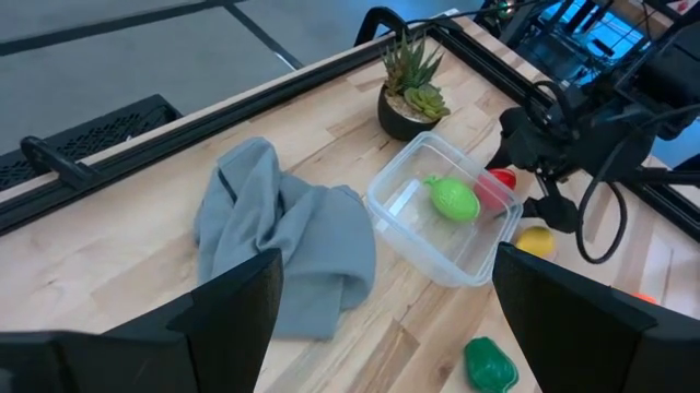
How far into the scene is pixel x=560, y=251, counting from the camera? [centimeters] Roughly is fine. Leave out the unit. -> 54
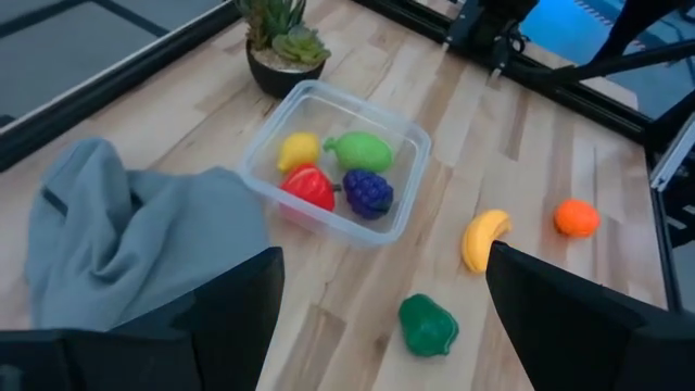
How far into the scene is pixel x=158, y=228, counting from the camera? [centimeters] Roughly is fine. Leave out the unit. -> 28
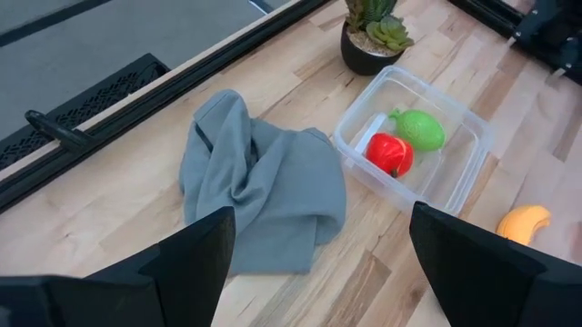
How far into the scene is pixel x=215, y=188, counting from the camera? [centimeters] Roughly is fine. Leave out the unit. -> 31
